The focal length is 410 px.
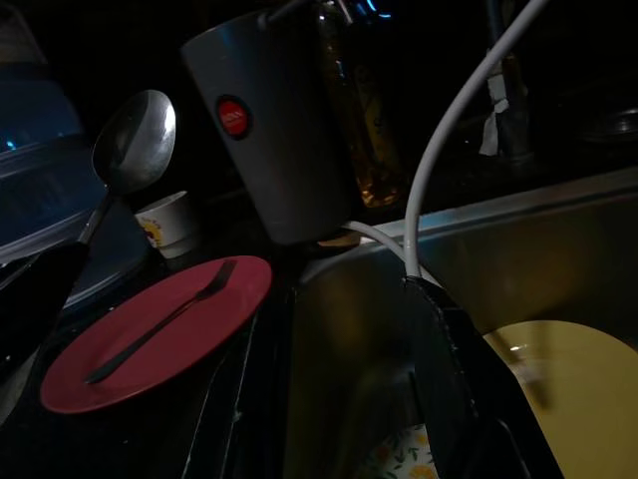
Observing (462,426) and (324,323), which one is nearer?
(462,426)

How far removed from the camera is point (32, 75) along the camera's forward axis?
527mm

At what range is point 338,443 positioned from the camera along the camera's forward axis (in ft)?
1.33

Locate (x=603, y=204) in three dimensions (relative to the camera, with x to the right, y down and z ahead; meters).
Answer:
(0.256, -0.026, 0.361)

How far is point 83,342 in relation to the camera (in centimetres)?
38.3

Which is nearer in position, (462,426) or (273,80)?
(462,426)

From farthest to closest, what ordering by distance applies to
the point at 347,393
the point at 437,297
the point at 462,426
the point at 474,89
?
the point at 347,393 > the point at 474,89 > the point at 437,297 > the point at 462,426

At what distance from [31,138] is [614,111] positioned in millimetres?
684

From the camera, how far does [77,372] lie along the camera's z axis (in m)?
0.34

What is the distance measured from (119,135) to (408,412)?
15.22 inches

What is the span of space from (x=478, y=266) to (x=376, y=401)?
188mm

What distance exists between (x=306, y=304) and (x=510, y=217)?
22.3 centimetres

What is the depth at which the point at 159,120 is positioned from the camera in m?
0.23

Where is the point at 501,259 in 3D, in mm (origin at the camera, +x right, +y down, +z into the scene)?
(187, 28, 411)

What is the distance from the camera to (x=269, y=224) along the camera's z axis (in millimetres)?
464

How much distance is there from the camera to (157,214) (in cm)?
55.7

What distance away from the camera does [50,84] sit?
0.55m

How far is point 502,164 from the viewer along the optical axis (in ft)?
1.41

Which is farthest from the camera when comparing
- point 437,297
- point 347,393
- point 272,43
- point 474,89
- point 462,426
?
point 347,393

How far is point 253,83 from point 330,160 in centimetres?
11.3

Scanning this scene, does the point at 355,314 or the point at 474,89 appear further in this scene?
the point at 355,314

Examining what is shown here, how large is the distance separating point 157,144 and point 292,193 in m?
0.22

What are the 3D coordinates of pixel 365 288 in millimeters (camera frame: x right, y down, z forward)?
(50, 63, 448)
